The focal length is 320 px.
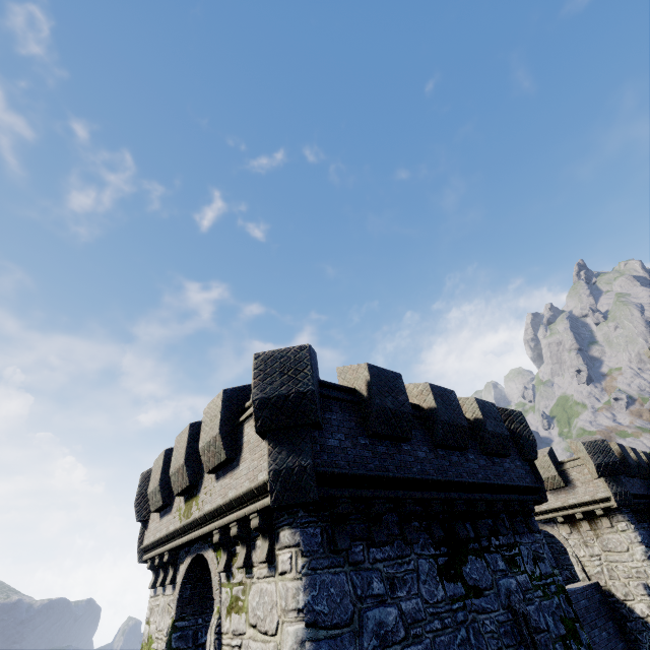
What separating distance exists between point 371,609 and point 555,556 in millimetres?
27458

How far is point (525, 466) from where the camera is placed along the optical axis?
460 inches

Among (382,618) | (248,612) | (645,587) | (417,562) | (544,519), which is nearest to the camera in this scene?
(382,618)

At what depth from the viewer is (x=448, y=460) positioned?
913 centimetres

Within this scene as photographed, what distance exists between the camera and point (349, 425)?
7.61m

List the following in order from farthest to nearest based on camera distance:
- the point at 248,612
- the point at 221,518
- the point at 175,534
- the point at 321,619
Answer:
the point at 175,534
the point at 221,518
the point at 248,612
the point at 321,619

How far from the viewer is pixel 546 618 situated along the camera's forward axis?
872 centimetres

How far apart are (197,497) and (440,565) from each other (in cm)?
653

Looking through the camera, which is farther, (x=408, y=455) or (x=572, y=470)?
(x=572, y=470)

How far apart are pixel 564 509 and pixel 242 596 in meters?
19.6

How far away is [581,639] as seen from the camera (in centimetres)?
908

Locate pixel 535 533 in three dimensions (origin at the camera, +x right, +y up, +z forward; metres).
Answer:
(6.87, -6.81, 10.60)

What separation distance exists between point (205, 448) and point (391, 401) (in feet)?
16.4

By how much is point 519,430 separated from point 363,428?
26.7ft

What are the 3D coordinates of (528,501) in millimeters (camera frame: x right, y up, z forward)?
(6711, -5807, 10711)

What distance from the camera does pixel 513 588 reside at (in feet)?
28.1

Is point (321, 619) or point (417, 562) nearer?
point (321, 619)

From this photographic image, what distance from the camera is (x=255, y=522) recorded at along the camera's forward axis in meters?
6.60

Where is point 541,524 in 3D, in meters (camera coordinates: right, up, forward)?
(12.77, -11.75, 19.14)

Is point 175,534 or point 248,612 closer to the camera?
point 248,612

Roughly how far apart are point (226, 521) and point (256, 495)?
148 centimetres

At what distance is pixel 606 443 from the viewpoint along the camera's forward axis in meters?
17.8

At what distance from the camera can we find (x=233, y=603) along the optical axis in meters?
7.01
